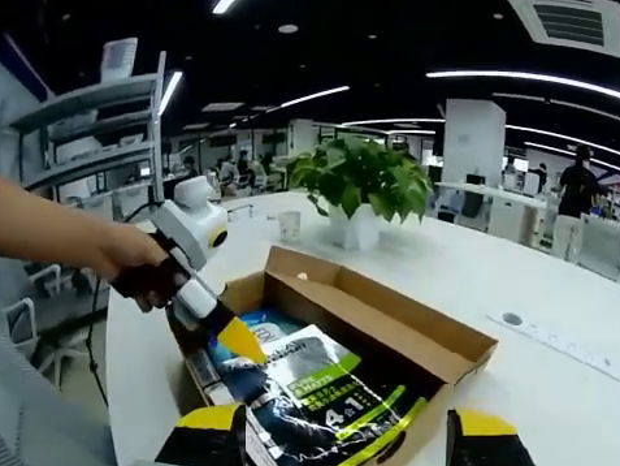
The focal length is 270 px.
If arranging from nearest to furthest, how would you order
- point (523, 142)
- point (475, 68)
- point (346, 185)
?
point (346, 185)
point (475, 68)
point (523, 142)

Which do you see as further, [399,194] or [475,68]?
[475,68]

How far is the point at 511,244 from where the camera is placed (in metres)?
0.798

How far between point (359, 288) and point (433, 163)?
6.022m

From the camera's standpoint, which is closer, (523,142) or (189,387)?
(189,387)

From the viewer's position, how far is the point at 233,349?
0.224 meters

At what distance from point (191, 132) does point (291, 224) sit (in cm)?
641.8

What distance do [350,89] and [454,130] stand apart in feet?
7.525

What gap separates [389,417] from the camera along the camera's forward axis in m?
0.163

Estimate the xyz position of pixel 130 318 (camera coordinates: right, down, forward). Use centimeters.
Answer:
(-35.1, 14.3, 42.9)

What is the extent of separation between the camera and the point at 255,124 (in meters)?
6.255

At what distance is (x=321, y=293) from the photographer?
384mm

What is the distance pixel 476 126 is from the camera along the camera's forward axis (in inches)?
180.58

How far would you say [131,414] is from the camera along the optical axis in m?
0.223

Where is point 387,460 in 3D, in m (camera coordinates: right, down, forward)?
(0.046, 0.141, 0.124)

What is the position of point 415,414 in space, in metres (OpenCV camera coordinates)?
(0.076, 0.132, 0.159)

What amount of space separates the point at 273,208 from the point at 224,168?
18.017ft

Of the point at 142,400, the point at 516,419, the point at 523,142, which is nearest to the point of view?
the point at 516,419

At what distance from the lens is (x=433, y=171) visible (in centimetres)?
541.1

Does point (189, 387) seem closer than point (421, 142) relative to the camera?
Yes

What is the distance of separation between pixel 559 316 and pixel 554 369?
0.614 feet

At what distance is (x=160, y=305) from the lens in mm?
251

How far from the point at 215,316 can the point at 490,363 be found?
1.136 feet
